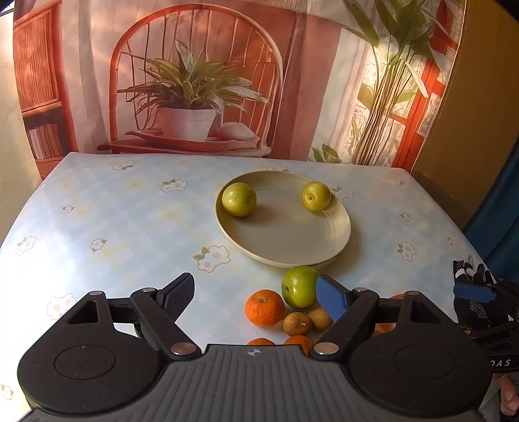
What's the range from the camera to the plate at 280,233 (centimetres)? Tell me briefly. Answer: In camera coordinates, the plate at 280,233 has a depth of 33.7 cm.
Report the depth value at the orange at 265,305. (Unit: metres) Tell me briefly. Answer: The camera is separated from the orange at 265,305 by 0.225 m.
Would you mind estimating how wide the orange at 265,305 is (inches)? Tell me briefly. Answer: The width across the orange at 265,305 works out to 1.5 in.
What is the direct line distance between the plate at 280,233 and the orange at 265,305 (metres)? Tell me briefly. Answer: distance from the plate at 280,233 to the orange at 265,305 is roughly 0.131 m
